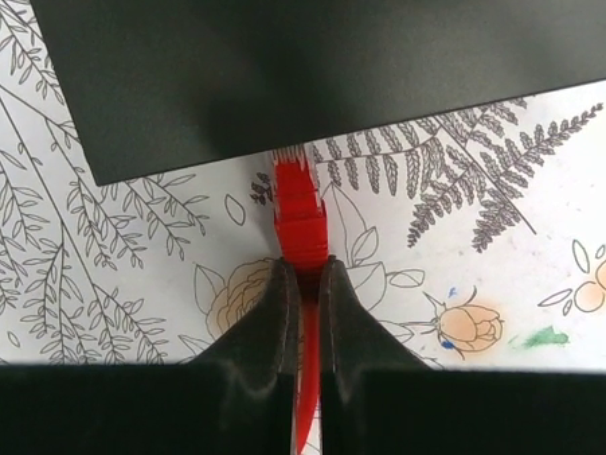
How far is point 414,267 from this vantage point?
15.1 cm

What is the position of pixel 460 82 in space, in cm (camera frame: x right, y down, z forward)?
(3.3, -3.0, 10.8)

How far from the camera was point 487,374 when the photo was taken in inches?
1.36

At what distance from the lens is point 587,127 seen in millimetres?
133

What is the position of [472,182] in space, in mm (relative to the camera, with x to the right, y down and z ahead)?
(46, -12, 140)

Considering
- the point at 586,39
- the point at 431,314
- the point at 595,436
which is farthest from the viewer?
the point at 431,314

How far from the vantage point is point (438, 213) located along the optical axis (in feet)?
0.473

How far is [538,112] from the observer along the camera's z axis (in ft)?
0.435

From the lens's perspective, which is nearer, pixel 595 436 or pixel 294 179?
pixel 595 436

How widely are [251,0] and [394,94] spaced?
0.114 ft

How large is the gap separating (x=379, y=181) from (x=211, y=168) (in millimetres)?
46

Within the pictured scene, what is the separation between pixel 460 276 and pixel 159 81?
96mm

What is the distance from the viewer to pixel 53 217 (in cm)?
15.2

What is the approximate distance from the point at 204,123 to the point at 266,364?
0.061 meters

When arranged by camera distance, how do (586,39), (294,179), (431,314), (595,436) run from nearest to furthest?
(595,436) → (586,39) → (294,179) → (431,314)

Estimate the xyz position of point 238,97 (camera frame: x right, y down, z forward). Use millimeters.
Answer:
(-14, -28, 114)

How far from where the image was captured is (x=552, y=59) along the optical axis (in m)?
0.105

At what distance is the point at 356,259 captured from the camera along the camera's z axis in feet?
0.494

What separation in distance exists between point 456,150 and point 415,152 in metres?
0.011

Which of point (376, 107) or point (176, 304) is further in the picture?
point (176, 304)

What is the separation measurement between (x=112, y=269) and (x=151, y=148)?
0.050 metres

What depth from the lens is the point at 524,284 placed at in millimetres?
150
